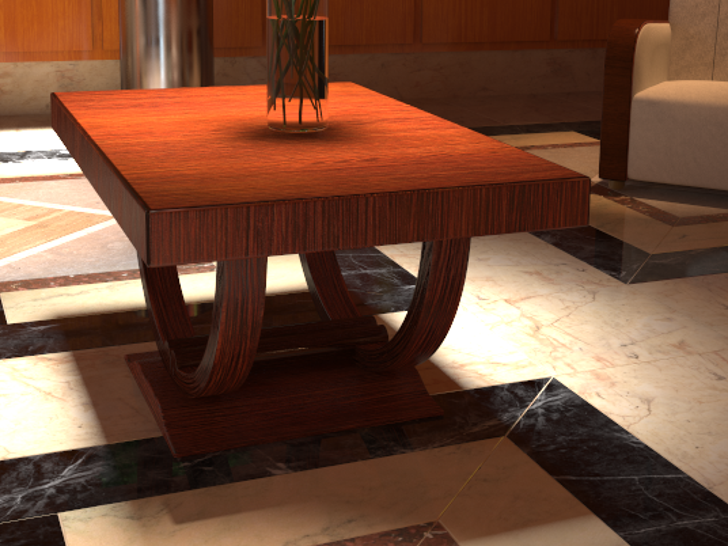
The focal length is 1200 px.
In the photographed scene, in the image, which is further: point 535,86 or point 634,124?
point 535,86

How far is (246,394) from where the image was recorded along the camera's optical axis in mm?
2355

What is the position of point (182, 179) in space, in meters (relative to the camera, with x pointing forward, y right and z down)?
(1.90, -0.28, -0.15)

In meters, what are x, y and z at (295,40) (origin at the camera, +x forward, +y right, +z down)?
(2.24, -0.13, -0.44)

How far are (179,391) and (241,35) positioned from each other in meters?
3.72

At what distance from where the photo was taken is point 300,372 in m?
2.45

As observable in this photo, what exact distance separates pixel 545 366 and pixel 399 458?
552 millimetres

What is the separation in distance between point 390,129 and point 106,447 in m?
0.79

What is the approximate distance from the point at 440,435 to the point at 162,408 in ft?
1.70

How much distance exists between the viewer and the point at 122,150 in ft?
6.98

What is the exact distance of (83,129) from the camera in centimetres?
231

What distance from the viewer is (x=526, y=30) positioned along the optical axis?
632 cm

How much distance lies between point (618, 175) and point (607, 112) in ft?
0.75

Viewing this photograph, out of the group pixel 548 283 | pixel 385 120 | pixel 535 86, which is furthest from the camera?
pixel 535 86

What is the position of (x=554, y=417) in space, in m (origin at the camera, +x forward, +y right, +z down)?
(2.35, 0.37, 0.28)

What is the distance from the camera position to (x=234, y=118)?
2.45 metres

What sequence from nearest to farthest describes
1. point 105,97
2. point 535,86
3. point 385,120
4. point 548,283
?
point 385,120 → point 105,97 → point 548,283 → point 535,86

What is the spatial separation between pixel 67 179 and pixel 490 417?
2.42 meters

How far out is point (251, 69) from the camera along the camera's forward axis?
5.91 metres

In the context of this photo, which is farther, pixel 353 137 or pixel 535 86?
pixel 535 86

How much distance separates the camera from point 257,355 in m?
2.41

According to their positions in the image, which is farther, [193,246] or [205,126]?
[205,126]

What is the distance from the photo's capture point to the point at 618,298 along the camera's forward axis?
121 inches
